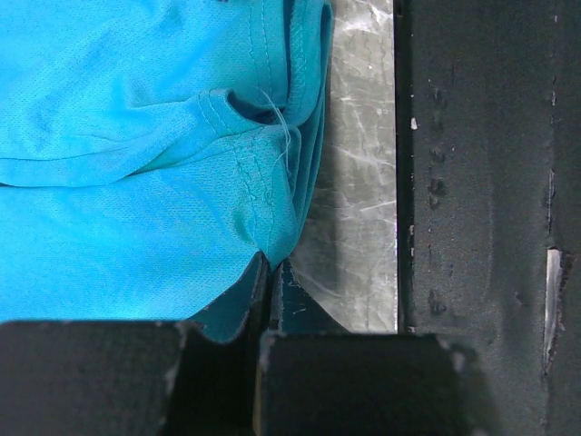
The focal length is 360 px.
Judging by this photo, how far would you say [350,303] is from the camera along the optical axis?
18.9cm

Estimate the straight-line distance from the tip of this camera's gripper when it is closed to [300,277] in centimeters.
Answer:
4.7

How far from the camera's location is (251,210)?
14.8 cm

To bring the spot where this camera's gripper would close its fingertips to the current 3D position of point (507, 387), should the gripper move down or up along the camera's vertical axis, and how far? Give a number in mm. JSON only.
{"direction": "down", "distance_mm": 64}

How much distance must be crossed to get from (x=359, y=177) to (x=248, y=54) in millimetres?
82

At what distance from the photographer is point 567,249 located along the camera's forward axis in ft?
0.535

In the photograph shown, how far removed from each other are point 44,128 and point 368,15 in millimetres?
183

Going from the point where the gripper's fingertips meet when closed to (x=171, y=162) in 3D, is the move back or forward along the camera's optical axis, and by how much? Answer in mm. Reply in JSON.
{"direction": "forward", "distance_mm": 20}

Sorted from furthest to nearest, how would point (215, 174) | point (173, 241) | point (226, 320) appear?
1. point (173, 241)
2. point (215, 174)
3. point (226, 320)

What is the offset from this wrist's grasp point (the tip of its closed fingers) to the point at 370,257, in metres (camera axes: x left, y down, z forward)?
(-0.048, 0.002, 0.036)

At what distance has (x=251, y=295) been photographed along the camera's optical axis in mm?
98

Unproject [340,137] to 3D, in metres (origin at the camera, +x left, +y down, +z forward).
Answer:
(-0.026, -0.042, 0.182)

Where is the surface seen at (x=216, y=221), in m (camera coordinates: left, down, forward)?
(0.033, 0.000, 0.164)

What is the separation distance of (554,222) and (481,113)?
0.061 metres

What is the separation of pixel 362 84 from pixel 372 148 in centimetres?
3.2

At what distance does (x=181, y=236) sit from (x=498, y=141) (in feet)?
0.520

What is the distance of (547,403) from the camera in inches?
6.68

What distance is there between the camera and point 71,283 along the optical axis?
0.654 ft

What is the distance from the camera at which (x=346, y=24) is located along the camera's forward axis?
176mm

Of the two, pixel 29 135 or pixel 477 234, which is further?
pixel 29 135

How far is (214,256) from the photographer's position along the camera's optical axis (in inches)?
6.76

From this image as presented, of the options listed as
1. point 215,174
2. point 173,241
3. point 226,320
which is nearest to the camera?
point 226,320

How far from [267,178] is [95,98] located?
12.1 centimetres

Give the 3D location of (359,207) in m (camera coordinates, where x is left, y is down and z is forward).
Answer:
(-0.037, -0.007, 0.184)

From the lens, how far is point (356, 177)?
0.599 feet

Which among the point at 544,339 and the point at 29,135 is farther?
the point at 29,135

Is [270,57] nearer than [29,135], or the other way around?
[270,57]
